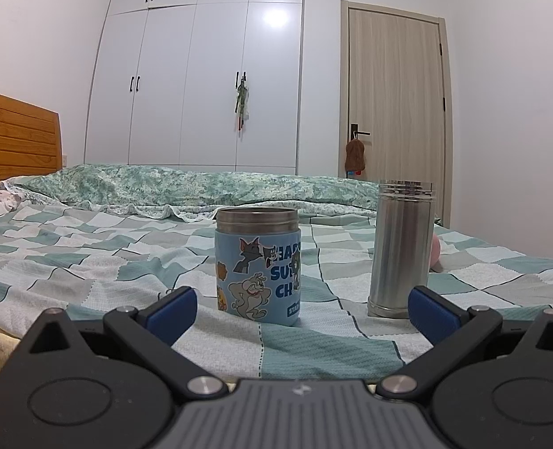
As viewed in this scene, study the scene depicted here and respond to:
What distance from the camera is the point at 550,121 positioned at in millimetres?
1259

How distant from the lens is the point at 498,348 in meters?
0.08

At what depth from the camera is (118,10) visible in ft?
7.28

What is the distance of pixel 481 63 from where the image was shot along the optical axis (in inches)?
72.75

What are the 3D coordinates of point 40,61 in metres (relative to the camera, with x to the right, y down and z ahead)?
(-1.616, -1.045, 1.607)

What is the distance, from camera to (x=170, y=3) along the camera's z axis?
2213 millimetres

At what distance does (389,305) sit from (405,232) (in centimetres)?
7.7

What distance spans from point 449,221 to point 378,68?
52.43 inches

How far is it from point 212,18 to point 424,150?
1970 mm

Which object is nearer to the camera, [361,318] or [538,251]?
[361,318]

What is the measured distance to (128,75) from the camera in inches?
90.02

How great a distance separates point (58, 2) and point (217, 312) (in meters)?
2.58

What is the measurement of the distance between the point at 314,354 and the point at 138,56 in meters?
2.74

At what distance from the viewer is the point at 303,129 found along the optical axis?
232.7 centimetres

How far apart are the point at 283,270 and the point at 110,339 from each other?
0.21 metres

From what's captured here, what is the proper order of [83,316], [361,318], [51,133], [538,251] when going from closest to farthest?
[83,316]
[361,318]
[538,251]
[51,133]

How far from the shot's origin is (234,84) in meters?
2.29

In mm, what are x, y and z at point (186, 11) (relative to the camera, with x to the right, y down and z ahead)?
(-769, -1695, 2222)

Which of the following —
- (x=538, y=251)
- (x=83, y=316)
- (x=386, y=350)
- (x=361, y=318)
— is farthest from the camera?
(x=538, y=251)

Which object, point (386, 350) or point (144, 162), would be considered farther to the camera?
point (144, 162)

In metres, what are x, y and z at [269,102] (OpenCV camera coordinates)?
(-0.062, -0.882, 2.305)

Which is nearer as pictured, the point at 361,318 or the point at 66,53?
the point at 361,318

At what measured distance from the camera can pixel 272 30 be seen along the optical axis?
7.353 ft
